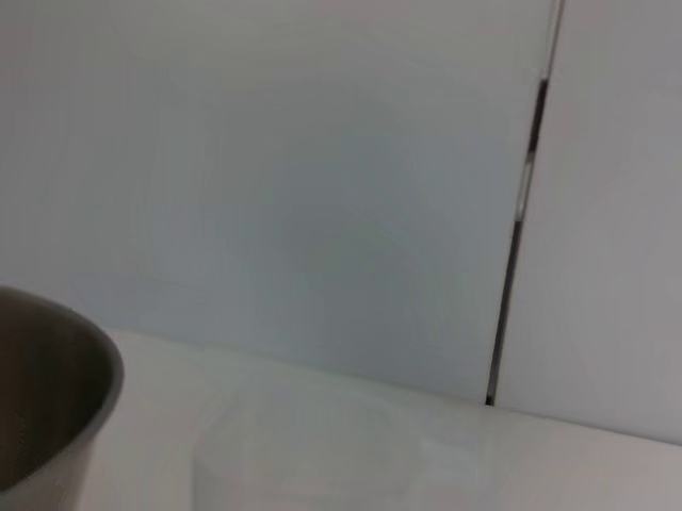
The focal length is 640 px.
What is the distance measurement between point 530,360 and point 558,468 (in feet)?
0.242

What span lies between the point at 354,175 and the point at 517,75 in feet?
0.382

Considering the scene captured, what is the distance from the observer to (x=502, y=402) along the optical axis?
42.5cm

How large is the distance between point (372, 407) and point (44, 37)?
1.152 feet

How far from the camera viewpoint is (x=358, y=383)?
0.446m

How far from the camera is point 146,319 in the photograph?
19.34 inches

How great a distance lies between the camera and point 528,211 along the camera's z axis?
396mm

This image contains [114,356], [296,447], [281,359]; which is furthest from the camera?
[281,359]

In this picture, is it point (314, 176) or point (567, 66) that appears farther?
point (314, 176)

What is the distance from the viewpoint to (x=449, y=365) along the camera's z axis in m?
0.429

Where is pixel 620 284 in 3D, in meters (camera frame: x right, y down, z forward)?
(0.163, 0.017, 0.389)

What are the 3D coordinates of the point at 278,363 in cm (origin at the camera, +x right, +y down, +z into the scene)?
(-5.0, 7.7, 46.6)

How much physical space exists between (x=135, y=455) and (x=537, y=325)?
0.246m

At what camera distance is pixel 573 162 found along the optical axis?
1.257ft

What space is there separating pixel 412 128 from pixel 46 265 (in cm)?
30.7

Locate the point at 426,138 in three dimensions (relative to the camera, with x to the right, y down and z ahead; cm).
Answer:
(4.9, -7.4, 40.4)

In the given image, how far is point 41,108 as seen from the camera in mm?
482

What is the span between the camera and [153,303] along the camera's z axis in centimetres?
48.7

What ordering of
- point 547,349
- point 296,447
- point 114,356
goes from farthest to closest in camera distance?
point 547,349 → point 296,447 → point 114,356

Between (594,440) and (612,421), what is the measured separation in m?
0.019

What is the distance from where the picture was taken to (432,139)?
1.324ft

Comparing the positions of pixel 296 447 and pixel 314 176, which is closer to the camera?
pixel 296 447
